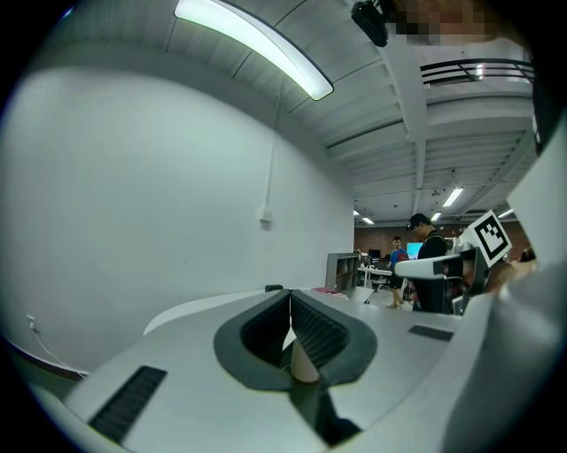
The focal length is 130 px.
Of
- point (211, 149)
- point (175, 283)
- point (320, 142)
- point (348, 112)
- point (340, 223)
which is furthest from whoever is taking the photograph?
point (340, 223)

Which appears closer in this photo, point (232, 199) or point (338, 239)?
point (232, 199)

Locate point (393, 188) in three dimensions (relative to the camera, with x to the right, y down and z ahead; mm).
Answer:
(2642, -924, 2645)

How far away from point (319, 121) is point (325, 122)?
0.257 feet

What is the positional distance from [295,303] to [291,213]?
1.157 metres

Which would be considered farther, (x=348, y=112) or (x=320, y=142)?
(x=320, y=142)

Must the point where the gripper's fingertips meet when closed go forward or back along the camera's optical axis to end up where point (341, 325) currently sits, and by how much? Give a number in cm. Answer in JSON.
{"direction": "back", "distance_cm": 5.4}

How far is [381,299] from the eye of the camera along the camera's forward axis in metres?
2.983

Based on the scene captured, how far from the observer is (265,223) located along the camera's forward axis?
1045 millimetres

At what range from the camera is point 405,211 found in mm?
4033

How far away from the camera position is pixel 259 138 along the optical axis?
101.2 cm

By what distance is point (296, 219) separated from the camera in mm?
1285

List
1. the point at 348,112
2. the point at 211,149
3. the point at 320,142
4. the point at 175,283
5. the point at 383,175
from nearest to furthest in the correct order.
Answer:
1. the point at 175,283
2. the point at 211,149
3. the point at 348,112
4. the point at 320,142
5. the point at 383,175

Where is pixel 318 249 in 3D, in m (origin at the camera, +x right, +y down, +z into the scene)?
(0.396, 0.272, 1.527)

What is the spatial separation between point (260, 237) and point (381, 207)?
4683mm

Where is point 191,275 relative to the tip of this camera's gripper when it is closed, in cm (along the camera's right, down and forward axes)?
(-55.9, 24.3, 56.3)

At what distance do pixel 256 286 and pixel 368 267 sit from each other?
406.7 centimetres

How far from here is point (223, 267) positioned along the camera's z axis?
81.0 centimetres

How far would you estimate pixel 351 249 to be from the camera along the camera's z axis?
2.259 meters

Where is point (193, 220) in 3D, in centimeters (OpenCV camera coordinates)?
(-53.7, -3.1, 69.8)

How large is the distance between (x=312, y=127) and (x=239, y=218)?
1504 mm

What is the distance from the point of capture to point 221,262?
0.805m

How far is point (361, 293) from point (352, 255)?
632 mm

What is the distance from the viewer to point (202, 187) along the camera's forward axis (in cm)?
73.1

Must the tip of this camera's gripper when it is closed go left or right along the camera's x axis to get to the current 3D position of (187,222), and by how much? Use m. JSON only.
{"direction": "left", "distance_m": 0.571}

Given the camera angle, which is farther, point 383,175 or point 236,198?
point 383,175

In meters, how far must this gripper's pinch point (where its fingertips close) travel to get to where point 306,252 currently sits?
1.311
